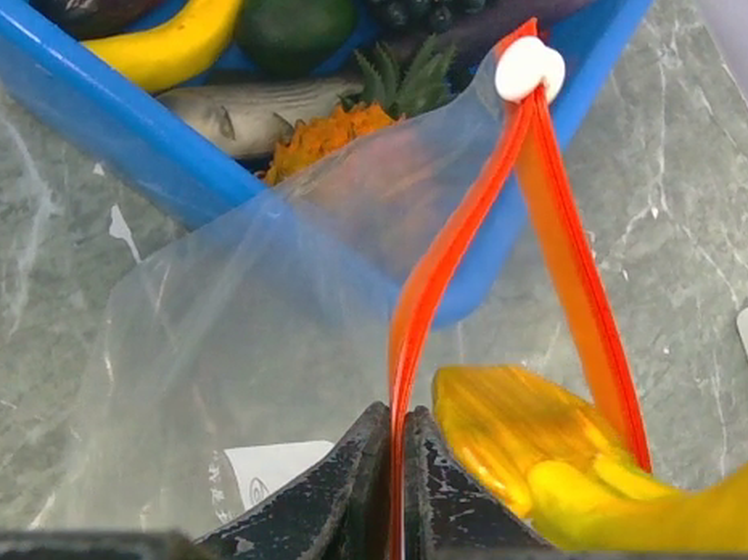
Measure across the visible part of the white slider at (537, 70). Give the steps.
Real span ~ 1.6 cm
Edges: (496, 67), (565, 72)
Span in pixels = sqrt((565 - 496)**2 + (72 - 67)**2) = 69 px
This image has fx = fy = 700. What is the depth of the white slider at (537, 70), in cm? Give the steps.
Depth = focal length * real span / span in pixels = 700 * 1.6 / 69 = 16.2 cm
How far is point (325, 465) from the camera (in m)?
0.10
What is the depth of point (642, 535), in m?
0.11
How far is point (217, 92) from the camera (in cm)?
39.4
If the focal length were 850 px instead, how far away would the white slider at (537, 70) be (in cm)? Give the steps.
Depth = focal length * real span / span in pixels = 850 * 1.6 / 69 = 19.7 cm
